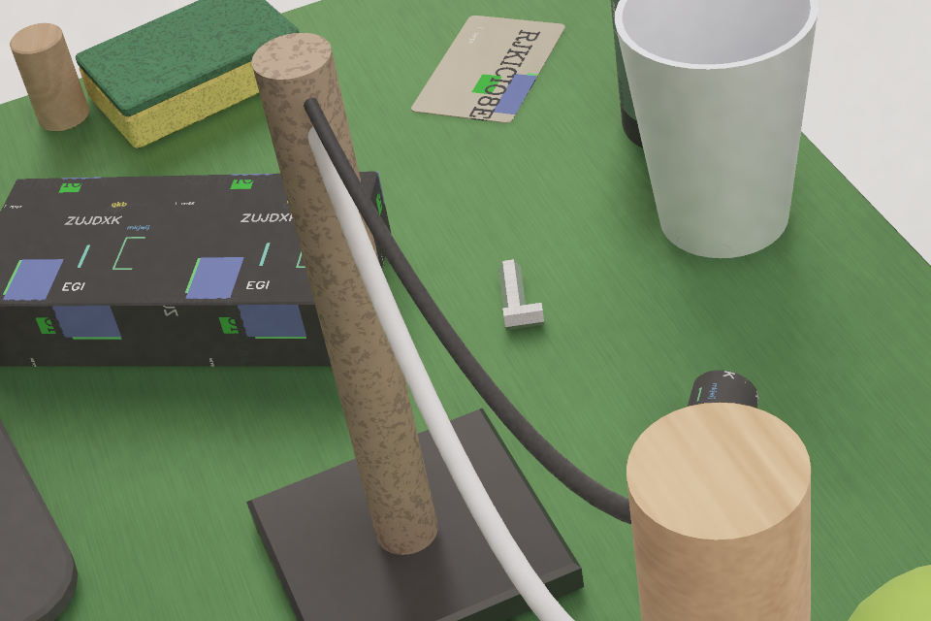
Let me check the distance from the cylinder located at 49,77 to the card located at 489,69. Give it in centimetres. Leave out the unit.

22.1

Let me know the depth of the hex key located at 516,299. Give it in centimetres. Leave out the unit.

72.5

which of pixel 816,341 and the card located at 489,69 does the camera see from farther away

card located at 489,69

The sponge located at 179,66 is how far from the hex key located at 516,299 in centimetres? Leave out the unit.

24.4

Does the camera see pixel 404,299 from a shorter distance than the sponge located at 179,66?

Yep.

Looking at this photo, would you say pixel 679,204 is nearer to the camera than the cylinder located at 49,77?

Yep.

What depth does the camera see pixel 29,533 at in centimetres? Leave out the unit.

66.2

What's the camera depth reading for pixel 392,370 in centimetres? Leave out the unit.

56.5

